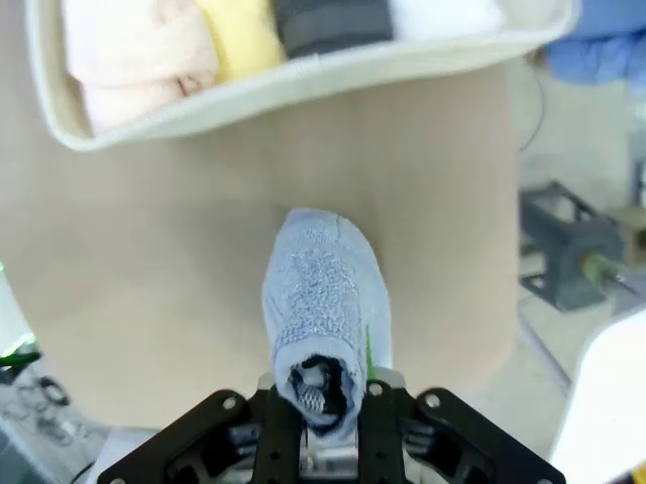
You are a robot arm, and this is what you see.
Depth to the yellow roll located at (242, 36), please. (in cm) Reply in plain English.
The camera sees the yellow roll located at (242, 36) at a depth of 19.1 cm.

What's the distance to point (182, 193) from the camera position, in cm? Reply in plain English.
Measured from the camera, point (182, 193) is 30.6 cm away.

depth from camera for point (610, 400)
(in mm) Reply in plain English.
Measured from the camera, point (610, 400) is 452 mm away.

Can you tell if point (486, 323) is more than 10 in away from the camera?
yes

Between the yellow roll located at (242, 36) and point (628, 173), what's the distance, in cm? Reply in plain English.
The actual distance between the yellow roll located at (242, 36) and point (628, 173) is close to 172.4 cm.

